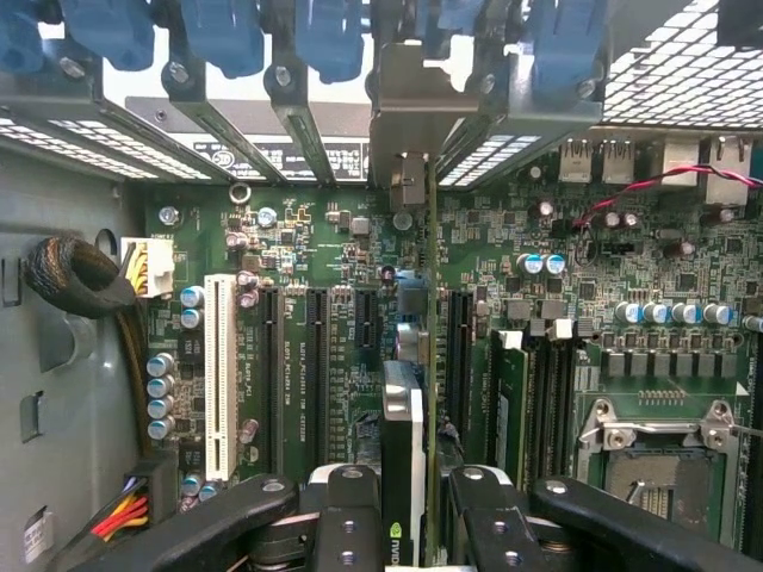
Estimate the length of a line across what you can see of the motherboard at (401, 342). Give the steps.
True size ~ 27.4 cm
Endpoints: (149, 323), (755, 369)
Size in pixels = sqrt((755 - 149)**2 + (369 - 323)**2) = 608 px
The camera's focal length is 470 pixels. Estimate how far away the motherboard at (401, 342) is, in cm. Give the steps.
Distance = focal length * true size / size in pixels = 470 * 27.4 / 608 = 21.2 cm
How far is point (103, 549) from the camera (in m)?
0.160
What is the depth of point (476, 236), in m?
0.205
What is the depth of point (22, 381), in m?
0.141
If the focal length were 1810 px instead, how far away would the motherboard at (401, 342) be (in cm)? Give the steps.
Distance = focal length * true size / size in pixels = 1810 * 27.4 / 608 = 81.6 cm
